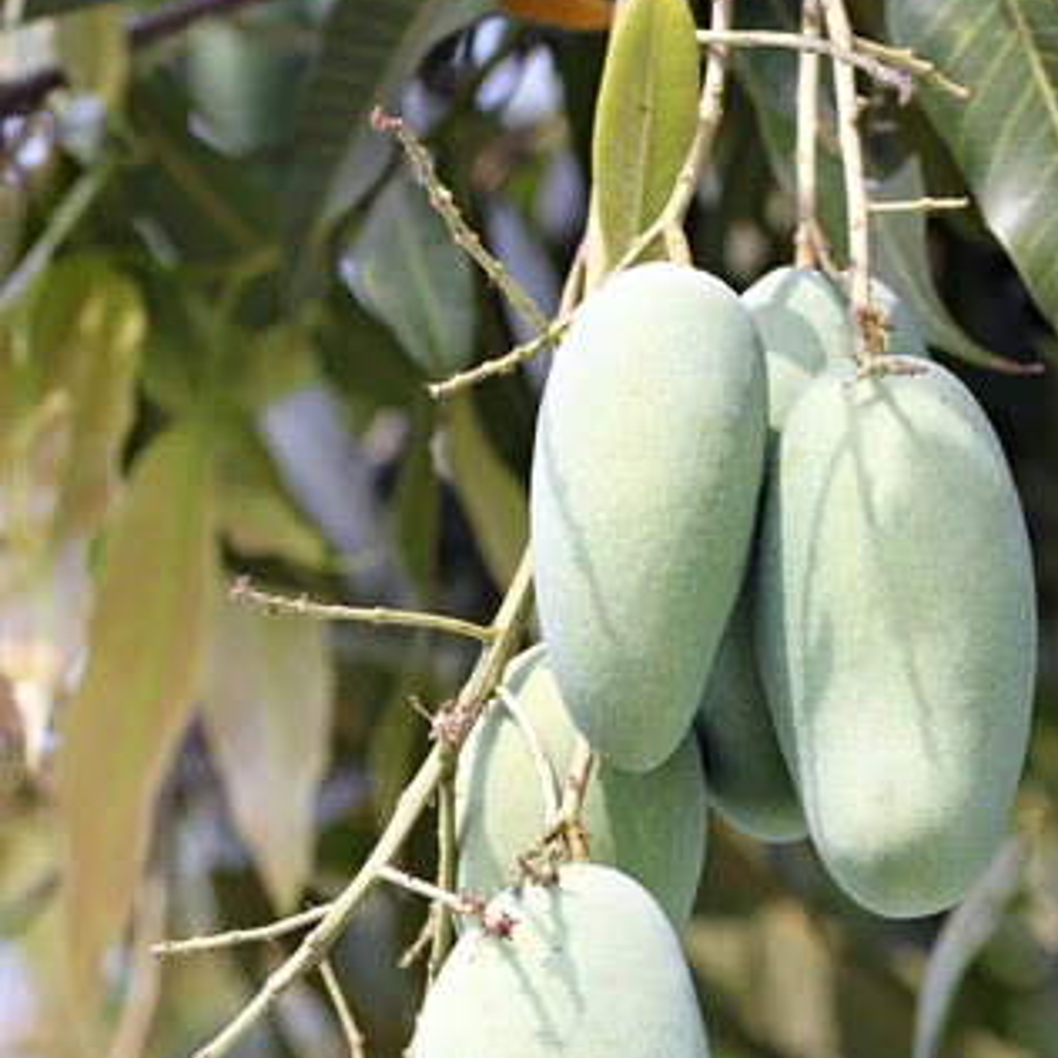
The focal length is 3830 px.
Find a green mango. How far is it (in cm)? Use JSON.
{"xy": [738, 677], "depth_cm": 86.0}
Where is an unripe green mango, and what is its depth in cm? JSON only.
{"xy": [898, 631], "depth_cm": 79.8}
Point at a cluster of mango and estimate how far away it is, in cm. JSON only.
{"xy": [694, 677], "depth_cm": 80.7}
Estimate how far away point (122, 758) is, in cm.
134.3
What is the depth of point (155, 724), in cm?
134.5
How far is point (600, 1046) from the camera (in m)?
0.786
